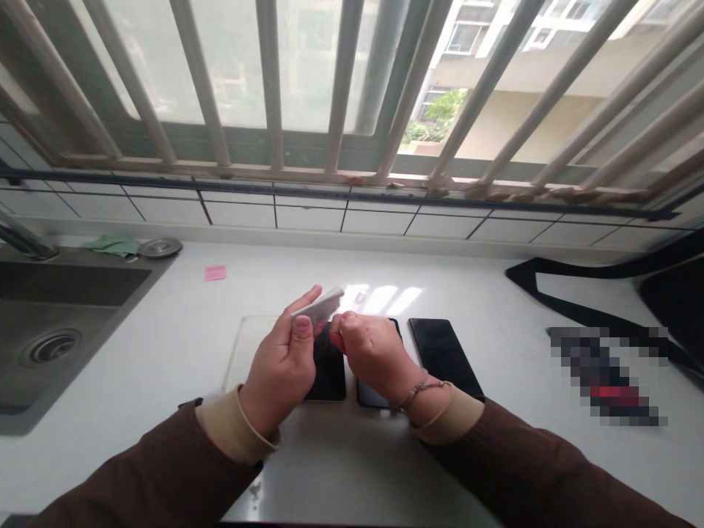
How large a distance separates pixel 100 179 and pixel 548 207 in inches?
35.28

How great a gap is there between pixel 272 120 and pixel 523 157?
800 mm

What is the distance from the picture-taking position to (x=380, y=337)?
25.8cm

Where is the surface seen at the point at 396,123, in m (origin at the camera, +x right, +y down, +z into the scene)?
(0.067, -0.299, 0.393)

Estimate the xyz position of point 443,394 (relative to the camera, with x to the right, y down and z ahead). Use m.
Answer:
(0.088, 0.172, 0.250)

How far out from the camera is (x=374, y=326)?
0.265 meters

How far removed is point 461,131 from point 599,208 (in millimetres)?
377

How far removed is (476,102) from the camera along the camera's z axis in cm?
38.7

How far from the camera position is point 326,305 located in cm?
28.1

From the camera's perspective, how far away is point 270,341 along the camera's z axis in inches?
9.28

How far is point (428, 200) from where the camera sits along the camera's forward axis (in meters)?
0.506

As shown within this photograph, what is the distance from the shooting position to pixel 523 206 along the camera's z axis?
54.2 cm

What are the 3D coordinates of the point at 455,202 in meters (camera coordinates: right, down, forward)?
(0.203, -0.165, 0.518)

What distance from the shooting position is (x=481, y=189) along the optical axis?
0.490 m

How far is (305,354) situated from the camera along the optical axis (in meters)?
0.231
